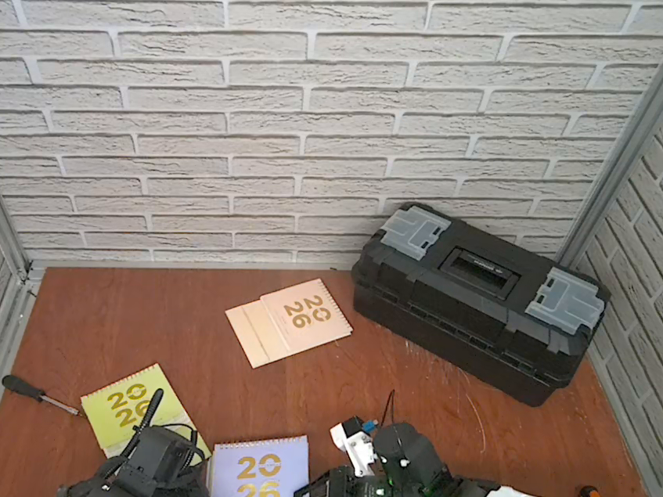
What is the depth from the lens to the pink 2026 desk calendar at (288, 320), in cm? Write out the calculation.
Edges: (238, 338), (337, 303)
Physical size ≈ 21.5 cm
Size in pixels = √((337 − 238)² + (338 − 303)²) = 105 px
Focal length ≈ 570 px
Depth = focal length × physical size ÷ size in pixels = 570 × 21.5 ÷ 105 = 116.7 cm
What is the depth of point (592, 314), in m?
0.930
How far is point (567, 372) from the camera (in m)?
0.927
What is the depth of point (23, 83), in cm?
95.6
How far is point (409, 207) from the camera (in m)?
1.090
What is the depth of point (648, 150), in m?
1.008
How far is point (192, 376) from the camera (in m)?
1.054
